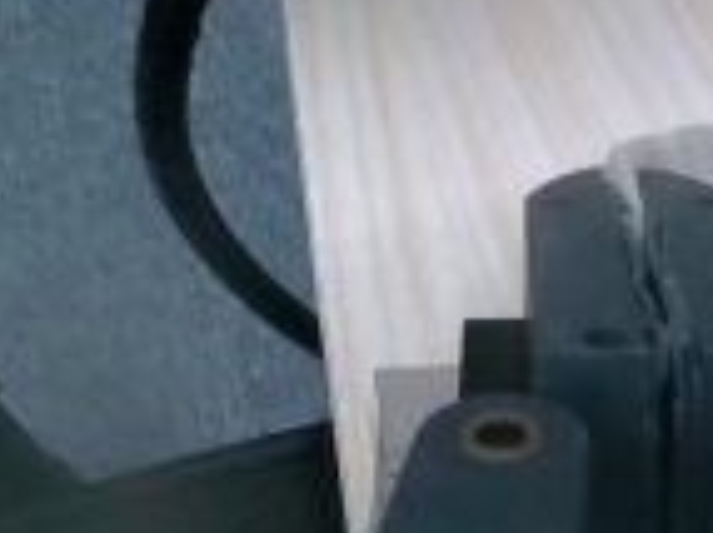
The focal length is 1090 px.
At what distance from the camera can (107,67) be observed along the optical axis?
1160 millimetres

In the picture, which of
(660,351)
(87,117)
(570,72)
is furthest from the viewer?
(87,117)

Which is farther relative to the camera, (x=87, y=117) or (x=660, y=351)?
(x=87, y=117)

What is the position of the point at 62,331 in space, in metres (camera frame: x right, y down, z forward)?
(-0.255, 0.056, 1.020)

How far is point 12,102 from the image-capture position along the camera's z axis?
1178 mm

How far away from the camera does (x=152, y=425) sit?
0.94m

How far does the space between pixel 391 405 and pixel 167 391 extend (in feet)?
2.82

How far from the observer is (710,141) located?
0.13 meters

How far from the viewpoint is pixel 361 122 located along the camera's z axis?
161 mm

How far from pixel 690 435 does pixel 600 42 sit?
9.0cm

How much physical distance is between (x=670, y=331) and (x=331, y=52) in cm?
10.1

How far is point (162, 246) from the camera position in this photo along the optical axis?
1030 millimetres

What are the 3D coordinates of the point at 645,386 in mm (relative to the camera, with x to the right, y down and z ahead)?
(21, 9, 78)

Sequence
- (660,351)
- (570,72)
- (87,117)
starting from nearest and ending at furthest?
(660,351) < (570,72) < (87,117)

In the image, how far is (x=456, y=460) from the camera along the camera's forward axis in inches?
2.68

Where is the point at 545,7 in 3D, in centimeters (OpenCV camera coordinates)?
(2.9, -3.9, 16.1)

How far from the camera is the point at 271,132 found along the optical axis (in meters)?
1.04

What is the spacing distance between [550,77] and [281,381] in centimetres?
78.4

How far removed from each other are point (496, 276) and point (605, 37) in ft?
0.14

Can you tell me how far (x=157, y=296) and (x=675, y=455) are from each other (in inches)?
37.28

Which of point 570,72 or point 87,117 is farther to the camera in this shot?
point 87,117

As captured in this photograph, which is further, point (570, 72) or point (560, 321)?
point (570, 72)

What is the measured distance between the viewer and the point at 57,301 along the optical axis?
1038mm
